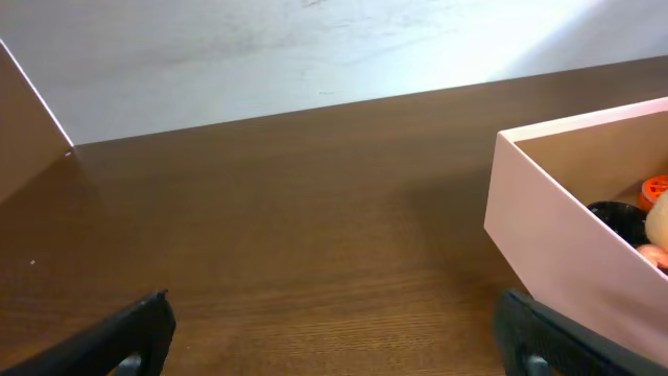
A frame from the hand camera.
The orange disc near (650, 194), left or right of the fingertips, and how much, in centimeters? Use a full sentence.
Centering the tool tip on the orange disc near (650, 194) calls for a sideways translation of 27.4 cm to the right.
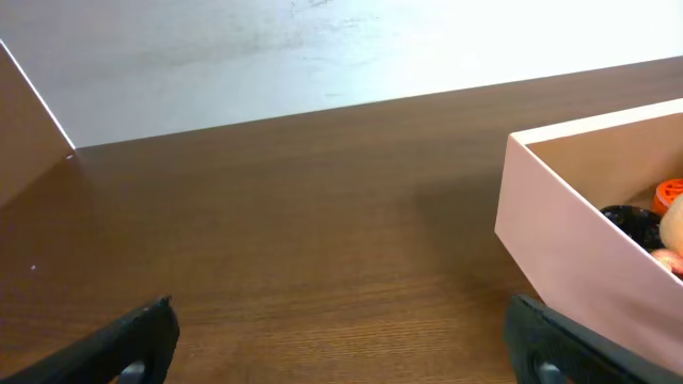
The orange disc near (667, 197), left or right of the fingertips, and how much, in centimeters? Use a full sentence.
Centering the tool tip on the orange disc near (667, 197) calls for a sideways translation of 27.6 cm to the right.
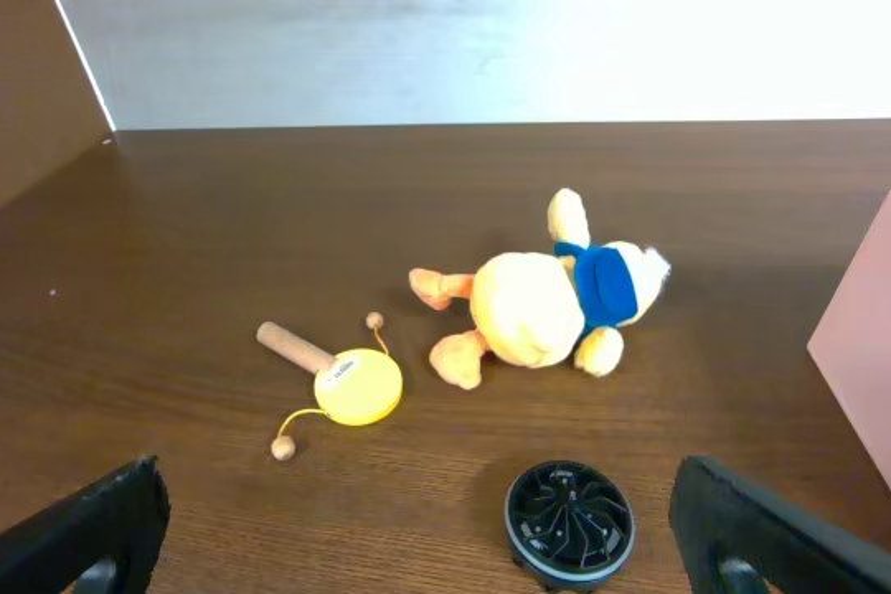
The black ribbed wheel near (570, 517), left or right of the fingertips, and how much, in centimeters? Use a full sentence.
Centering the tool tip on the black ribbed wheel near (570, 517) calls for a sideways translation of 6.1 cm to the right.
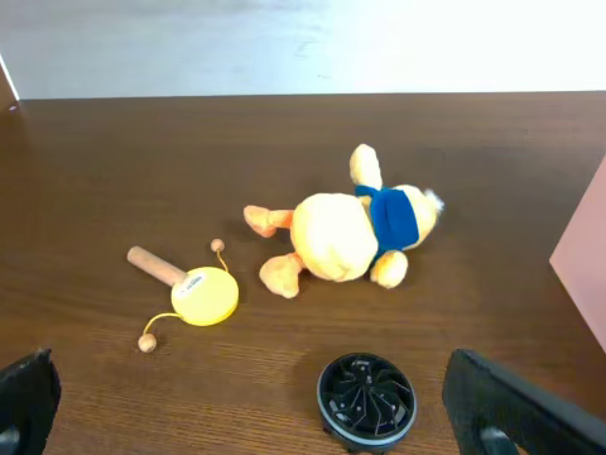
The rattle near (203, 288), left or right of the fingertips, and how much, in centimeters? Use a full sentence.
Centering the tool tip on the rattle near (203, 288) calls for a sideways translation of 3.8 cm to the left.
